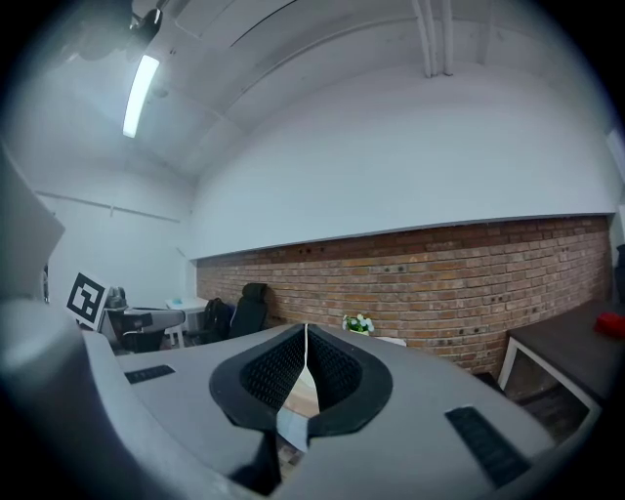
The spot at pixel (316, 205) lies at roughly 100.9 centimetres from the camera.
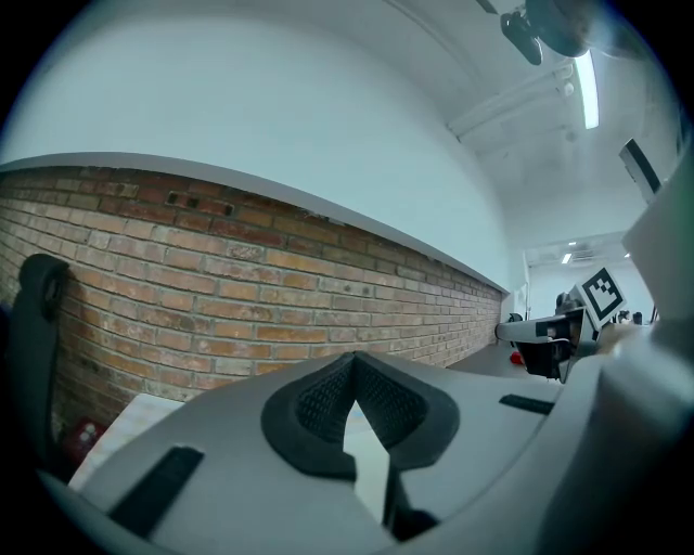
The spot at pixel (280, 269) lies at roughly 49.3 centimetres from the camera.
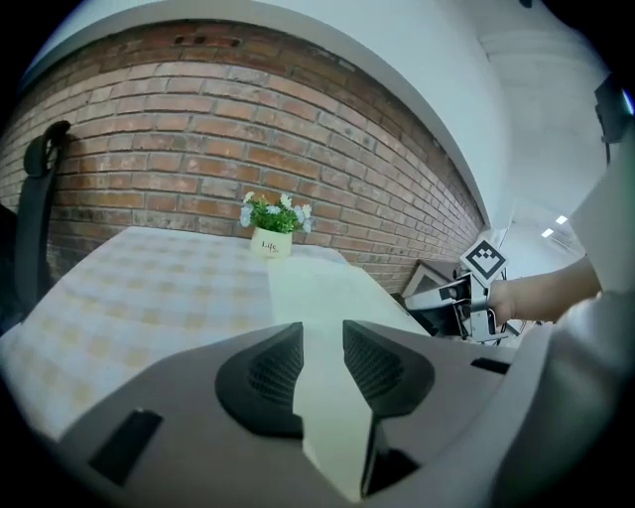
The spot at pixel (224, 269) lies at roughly 31.3 centimetres from the camera.
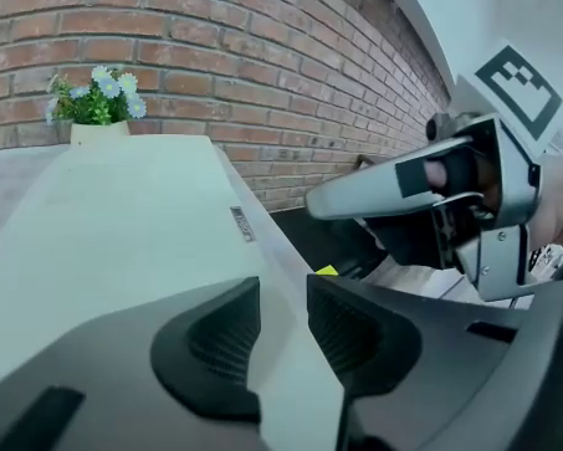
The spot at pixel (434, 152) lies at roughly 7.7 centimetres from the camera.
